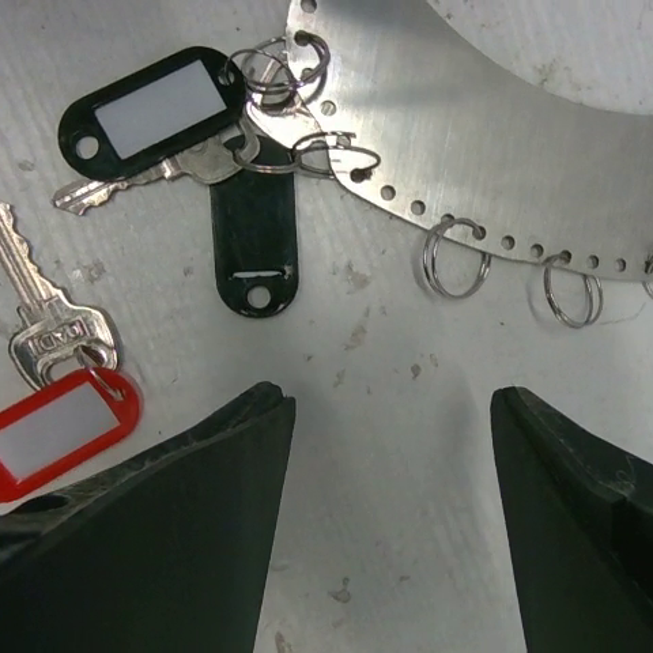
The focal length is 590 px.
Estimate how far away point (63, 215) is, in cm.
15.0
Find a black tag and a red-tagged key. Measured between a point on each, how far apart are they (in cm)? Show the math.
Black tag: pixel (127, 128), depth ≈ 15.1 cm
Red-tagged key: pixel (79, 415), depth ≈ 15.6 cm
Difference in the image plane ≈ 7.6 cm
Depth difference = 15.6 − 15.1 = 0.5 cm
Total distance = √(difference in the image plane² + depth difference²) = √(7.6² + 0.5²) = 7.6 cm
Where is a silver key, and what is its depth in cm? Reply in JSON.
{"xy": [67, 327], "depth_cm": 15.3}
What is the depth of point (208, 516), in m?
0.090
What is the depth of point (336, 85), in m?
0.161
